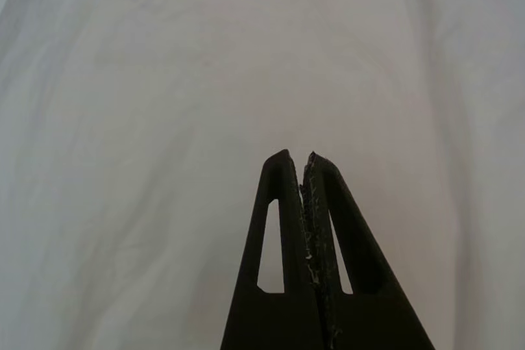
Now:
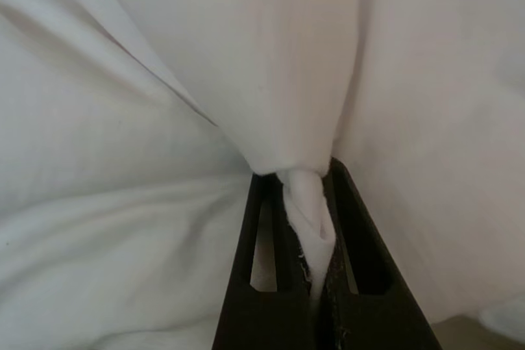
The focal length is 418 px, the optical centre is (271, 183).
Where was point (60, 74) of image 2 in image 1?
out of view
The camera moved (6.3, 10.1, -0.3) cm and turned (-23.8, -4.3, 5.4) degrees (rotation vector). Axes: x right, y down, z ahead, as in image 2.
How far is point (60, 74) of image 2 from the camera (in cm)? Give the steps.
Match in image 1: out of view, so can't triangulate
Depth by eye: about 16.3 cm
